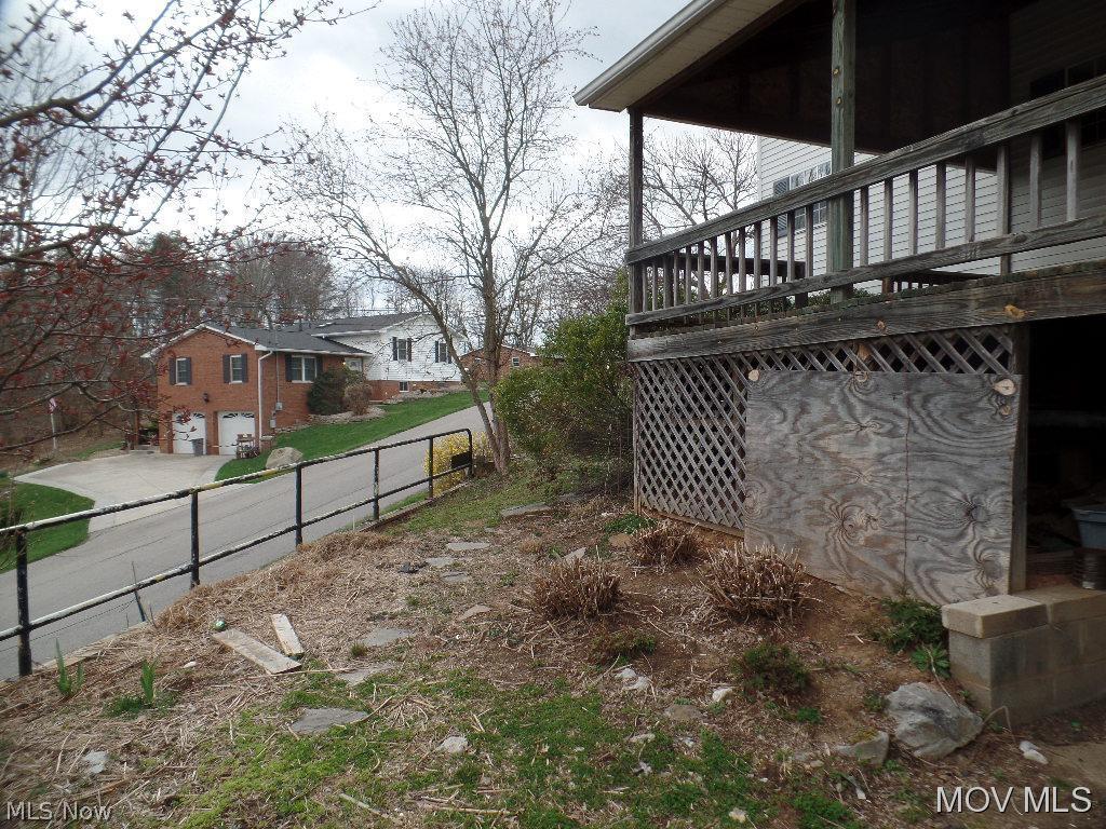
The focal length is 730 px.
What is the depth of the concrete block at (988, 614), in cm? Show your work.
Opposite edges: (943, 625), (1046, 607)
True span ≈ 45.4 cm
Apparent span = √((1046 - 943)² + (625 - 607)²) = 105 px
Distance from the camera = focal length · true span / apparent span = 730 · 45.4 / 105 = 315.6 cm
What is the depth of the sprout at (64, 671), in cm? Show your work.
Opposite edges: (58, 645), (61, 697)
True span ≈ 27.9 cm
Apparent span = √((61 - 58)² + (697 - 645)²) = 52 px
Distance from the camera = focal length · true span / apparent span = 730 · 27.9 / 52 = 391.7 cm
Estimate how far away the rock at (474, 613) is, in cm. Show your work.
Opposite edges: (458, 618), (489, 607)
True span ≈ 20.9 cm
Apparent span = √((489 - 458)² + (618 - 607)²) = 33 px
Distance from the camera = focal length · true span / apparent span = 730 · 20.9 / 33 = 462.3 cm
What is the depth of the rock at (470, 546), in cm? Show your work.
Opposite edges: (446, 547), (490, 545)
True span ≈ 38.4 cm
Apparent span = √((490 - 446)² + (547 - 545)²) = 44 px
Distance from the camera = focal length · true span / apparent span = 730 · 38.4 / 44 = 637.1 cm
